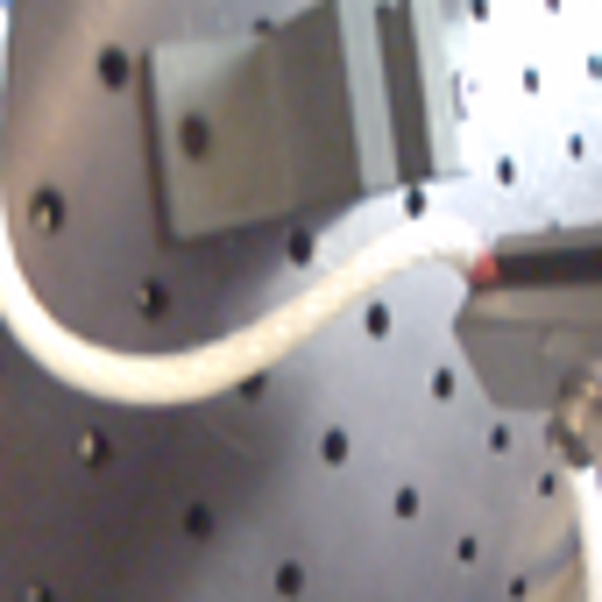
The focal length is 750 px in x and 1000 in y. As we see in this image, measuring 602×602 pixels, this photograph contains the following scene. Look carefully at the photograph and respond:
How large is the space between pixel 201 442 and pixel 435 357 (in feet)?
0.21

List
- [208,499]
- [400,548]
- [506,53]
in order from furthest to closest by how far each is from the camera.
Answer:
[506,53]
[400,548]
[208,499]

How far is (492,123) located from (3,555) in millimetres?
142

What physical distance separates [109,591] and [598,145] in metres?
0.17

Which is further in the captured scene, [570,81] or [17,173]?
[570,81]

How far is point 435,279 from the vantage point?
17.9 cm

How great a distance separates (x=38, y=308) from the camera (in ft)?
0.40

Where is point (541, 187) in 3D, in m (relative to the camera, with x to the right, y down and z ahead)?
(0.068, -0.024, 0.202)

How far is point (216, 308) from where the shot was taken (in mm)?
148

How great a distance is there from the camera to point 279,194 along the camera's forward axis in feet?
0.50

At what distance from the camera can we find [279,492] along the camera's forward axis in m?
0.15

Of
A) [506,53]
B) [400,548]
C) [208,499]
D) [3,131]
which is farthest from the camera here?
[506,53]

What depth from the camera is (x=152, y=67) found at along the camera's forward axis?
0.450ft

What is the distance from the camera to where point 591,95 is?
21.7 centimetres

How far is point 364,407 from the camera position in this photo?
167 mm

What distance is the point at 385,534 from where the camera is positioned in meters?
0.17

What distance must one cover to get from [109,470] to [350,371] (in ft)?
0.19

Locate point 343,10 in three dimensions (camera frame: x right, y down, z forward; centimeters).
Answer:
(0.8, -4.0, 13.1)

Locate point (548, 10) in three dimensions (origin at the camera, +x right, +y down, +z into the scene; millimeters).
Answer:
(73, -65, 207)

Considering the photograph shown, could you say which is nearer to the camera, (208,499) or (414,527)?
(208,499)

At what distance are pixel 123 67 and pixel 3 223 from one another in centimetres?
3.5

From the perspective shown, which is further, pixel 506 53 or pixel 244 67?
pixel 506 53
